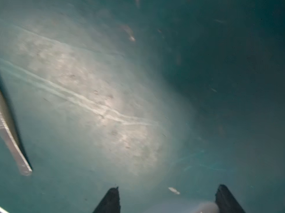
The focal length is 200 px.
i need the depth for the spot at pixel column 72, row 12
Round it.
approx. 15 centimeters

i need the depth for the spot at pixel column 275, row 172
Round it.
approx. 18 centimeters

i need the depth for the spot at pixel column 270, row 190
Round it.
approx. 19 centimeters

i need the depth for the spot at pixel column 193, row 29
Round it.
approx. 15 centimeters

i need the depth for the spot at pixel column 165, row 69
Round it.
approx. 16 centimeters

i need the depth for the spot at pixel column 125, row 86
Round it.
approx. 17 centimeters

